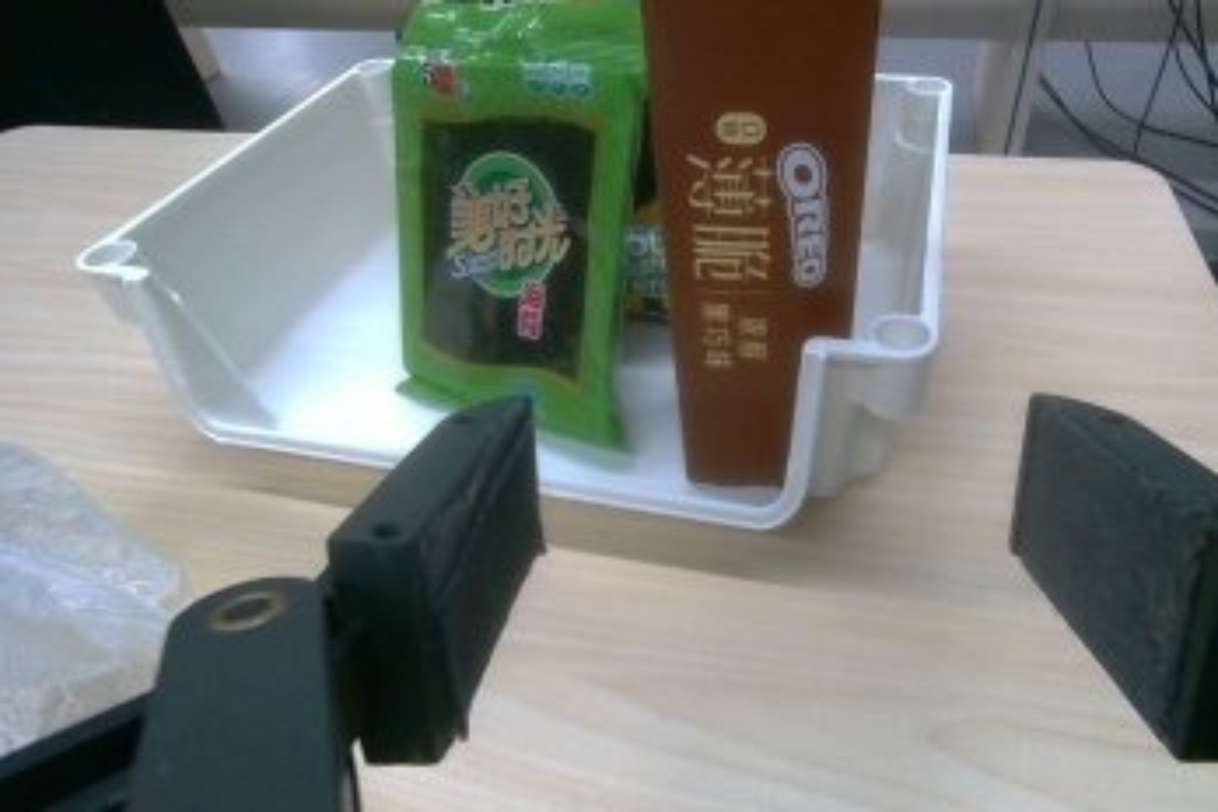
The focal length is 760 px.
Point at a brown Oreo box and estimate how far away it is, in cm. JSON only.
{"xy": [757, 36], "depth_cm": 16.9}
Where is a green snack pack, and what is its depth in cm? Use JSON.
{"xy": [516, 75], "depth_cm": 25.4}
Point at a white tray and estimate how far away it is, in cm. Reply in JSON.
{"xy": [250, 271], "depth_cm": 32.8}
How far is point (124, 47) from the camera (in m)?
1.189
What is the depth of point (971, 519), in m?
0.261
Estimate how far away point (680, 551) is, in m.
0.258
